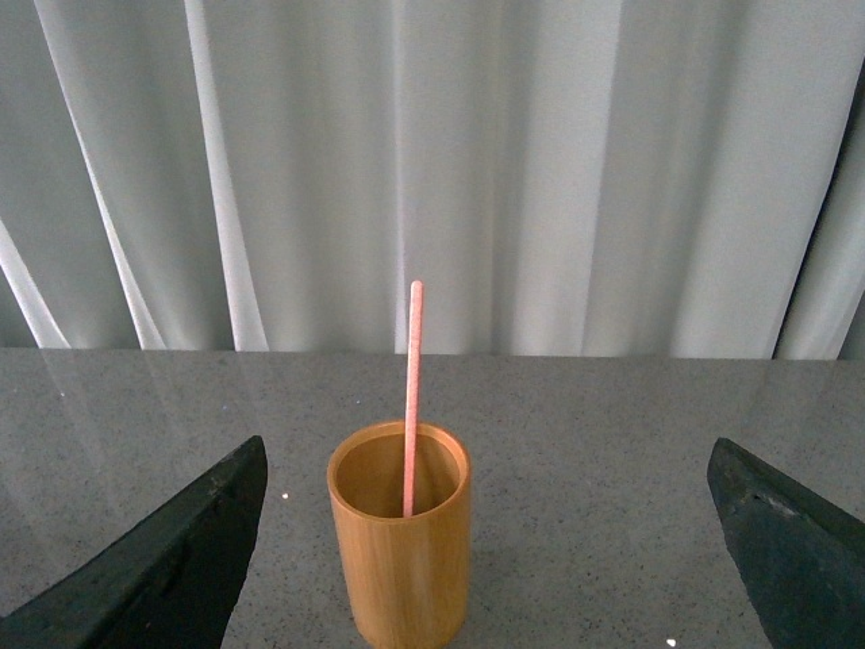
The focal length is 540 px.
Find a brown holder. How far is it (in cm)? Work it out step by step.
Position in the image: (403, 564)
Edges: (337, 534), (469, 534)
Apparent span = 469 - 337 = 132 px
Real span ≈ 7.7 cm
Depth = focal length × real span / apparent span = 540 × 7.7 / 132 = 31.5 cm
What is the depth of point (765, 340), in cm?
64.7
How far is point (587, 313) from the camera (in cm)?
63.1
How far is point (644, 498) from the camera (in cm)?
46.0
